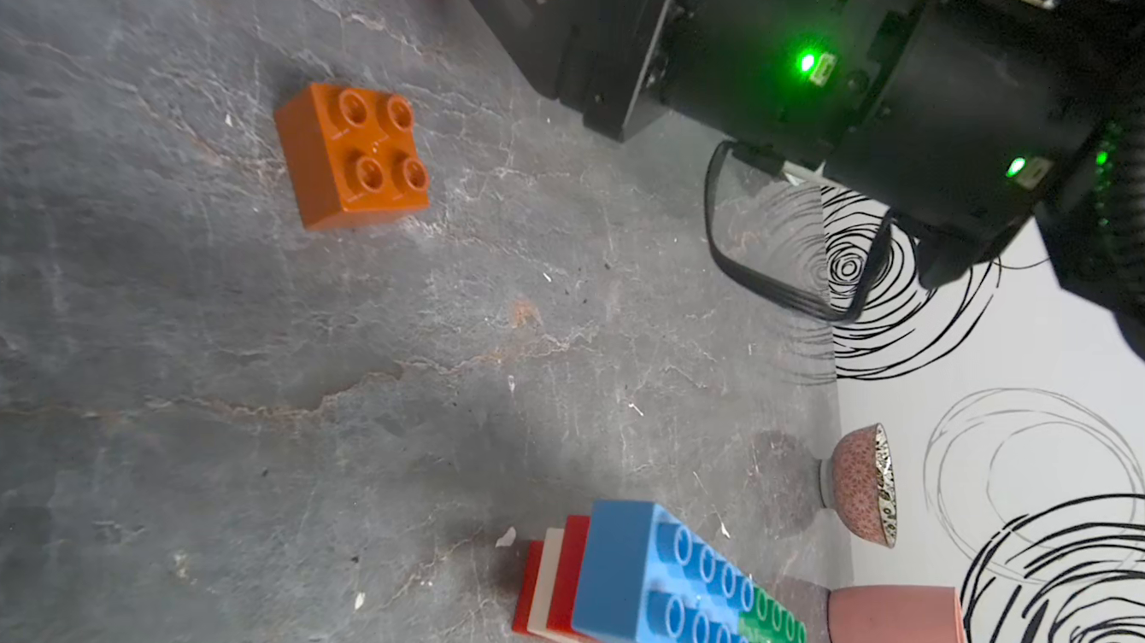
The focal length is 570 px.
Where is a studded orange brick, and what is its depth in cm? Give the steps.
Location: (357, 171)
Endpoints: (288, 167), (412, 137)
Size in pixels = √((412 − 288)² + (167 − 137)²) = 128 px
Real size ≈ 3.6 cm
Distance from the camera = focal length × real size ÷ size in pixels = 570 × 3.6 ÷ 128 = 16.0 cm
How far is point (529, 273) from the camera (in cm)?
24.2
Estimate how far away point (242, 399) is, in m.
0.143
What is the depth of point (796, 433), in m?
0.556
